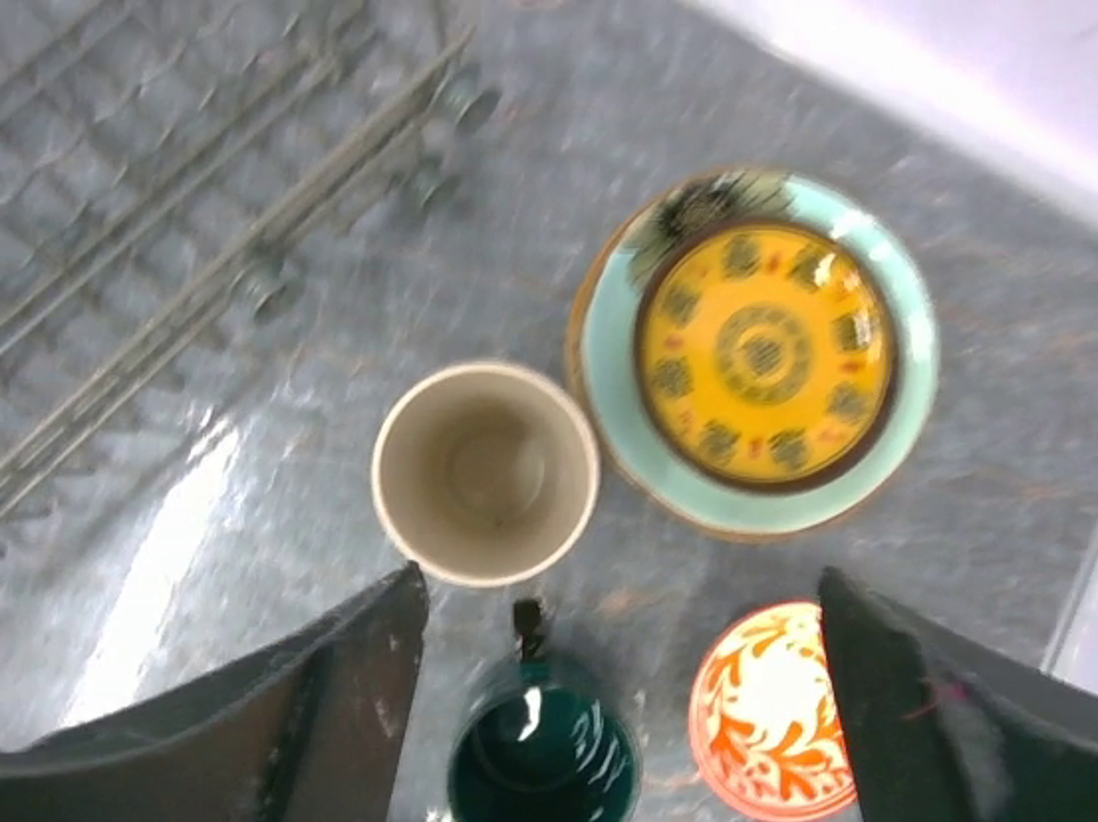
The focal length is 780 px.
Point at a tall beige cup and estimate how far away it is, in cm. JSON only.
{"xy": [485, 471], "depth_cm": 42.9}
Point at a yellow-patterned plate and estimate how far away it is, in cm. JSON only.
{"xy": [765, 354], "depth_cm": 42.9}
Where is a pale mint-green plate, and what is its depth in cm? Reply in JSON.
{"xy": [912, 340], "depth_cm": 43.0}
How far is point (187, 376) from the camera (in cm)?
40.5
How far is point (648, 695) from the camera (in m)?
0.448
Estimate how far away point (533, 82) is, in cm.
43.2
